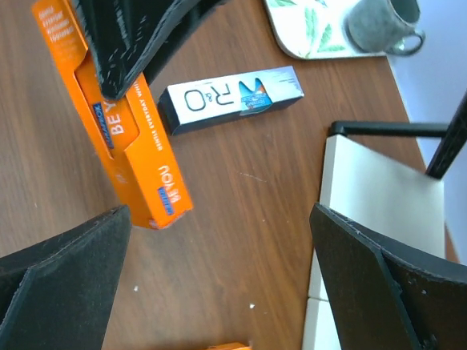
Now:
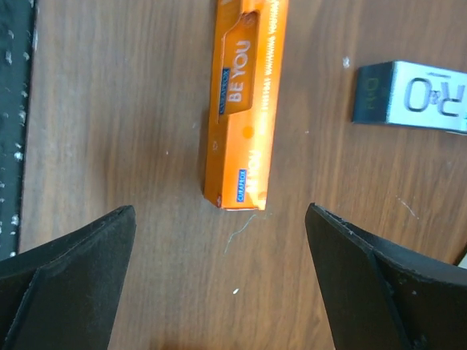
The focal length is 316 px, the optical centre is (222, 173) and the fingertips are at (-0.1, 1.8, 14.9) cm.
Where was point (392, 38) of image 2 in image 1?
[175, 74]
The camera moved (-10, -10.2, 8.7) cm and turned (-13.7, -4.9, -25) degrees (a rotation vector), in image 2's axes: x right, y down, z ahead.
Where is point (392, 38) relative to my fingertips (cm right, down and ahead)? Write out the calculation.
Match in image 1: (175, 74)
Lens distortion: small
With the camera's turn undone = (175, 74) rotated by (13.7, 4.9, 25) degrees = (267, -21)
Shift in x = 267 - 392 = -125 px
Pixels from centre = 267 - 222 = 45 px
Depth = (focal length × move right - pixels from centre × move ahead) / shift = (316 × (-10) - 45 × 8.7) / (-125) = (-3160 - 391.5) / (-125) = -3551.5 / (-125) = 28.4 cm
Right of the camera ≈ 15.5 cm
Down from the camera ≈ -12.2 cm
From the fingertips = (right, down, depth) - fingertips = (15.5, -12.2, 28.4) - (-0.1, 1.8, 14.9) = (15.6, -14.0, 13.5) cm
Would closing now pinch that exact spot? no
